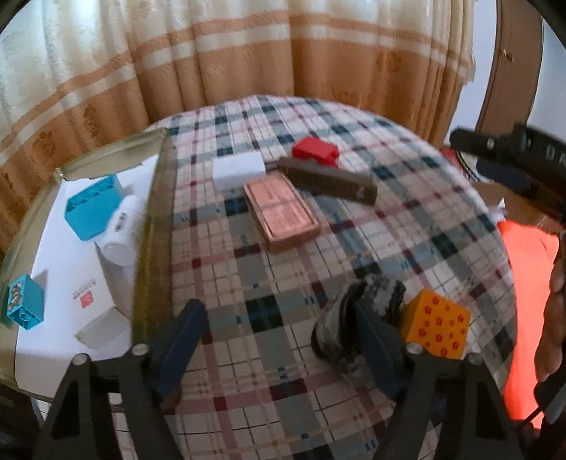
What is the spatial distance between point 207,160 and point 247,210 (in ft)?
0.358

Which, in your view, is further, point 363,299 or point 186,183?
point 186,183

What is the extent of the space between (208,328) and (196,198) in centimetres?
13.5

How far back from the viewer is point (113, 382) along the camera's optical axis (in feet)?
0.159

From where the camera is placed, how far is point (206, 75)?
0.366 metres

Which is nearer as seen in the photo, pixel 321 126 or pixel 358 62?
pixel 321 126

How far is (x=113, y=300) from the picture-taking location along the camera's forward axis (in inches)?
4.40

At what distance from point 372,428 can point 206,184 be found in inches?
10.23

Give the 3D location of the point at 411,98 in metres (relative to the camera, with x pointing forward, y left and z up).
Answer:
(0.516, -0.374, 0.388)

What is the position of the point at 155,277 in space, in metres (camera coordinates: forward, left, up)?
(0.130, 0.082, -0.029)

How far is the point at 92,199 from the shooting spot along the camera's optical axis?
15.6cm

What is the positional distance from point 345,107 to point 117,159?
1.204 feet

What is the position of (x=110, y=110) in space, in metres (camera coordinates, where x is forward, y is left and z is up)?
(0.384, 0.409, 0.295)

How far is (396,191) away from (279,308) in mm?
167

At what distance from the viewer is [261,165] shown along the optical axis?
21.8 centimetres

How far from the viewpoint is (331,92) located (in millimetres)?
550

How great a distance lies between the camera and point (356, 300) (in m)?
0.108

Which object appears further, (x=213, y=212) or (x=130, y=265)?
(x=213, y=212)

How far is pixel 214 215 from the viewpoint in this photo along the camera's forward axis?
207mm

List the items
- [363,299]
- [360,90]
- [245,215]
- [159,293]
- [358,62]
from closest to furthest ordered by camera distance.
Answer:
[363,299], [159,293], [245,215], [358,62], [360,90]

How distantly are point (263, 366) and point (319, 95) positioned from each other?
1.778 feet

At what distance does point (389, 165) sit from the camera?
0.813 ft

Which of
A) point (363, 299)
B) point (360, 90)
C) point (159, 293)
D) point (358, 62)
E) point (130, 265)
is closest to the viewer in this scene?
point (363, 299)
